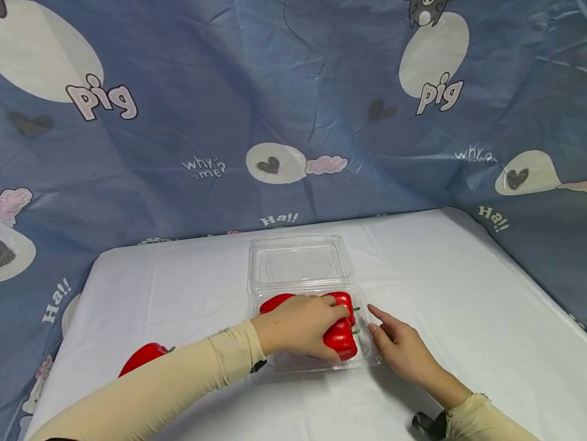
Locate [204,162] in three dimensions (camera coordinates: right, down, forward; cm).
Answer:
(-17.6, -12.7, 57.9)

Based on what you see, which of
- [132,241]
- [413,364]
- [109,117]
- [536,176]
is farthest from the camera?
[132,241]

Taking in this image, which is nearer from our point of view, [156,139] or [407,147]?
[156,139]

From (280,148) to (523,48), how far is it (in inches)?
18.08

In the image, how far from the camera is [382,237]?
0.767 m

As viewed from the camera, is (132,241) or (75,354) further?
(132,241)

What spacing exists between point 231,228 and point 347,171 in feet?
1.106

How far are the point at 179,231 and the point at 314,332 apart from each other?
0.493 m

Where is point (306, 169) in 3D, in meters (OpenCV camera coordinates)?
(0.027, -0.117, 0.602)

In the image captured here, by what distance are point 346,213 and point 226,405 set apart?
1.756 ft

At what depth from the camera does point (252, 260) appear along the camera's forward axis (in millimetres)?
699

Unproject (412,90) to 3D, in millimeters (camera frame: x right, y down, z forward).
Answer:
(217, -263, 535)

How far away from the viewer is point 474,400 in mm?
384

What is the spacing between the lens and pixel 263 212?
0.724m

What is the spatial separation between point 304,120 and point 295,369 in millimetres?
488

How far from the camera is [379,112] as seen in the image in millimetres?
560

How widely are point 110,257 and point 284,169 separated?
19.05 inches

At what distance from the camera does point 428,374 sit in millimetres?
417

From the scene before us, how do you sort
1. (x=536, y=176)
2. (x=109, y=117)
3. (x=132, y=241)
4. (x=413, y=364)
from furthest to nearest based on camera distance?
(x=132, y=241) → (x=536, y=176) → (x=109, y=117) → (x=413, y=364)

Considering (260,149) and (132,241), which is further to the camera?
(132,241)

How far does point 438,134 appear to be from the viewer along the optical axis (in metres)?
0.636

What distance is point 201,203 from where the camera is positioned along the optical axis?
0.668 meters

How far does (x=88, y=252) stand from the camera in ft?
2.201
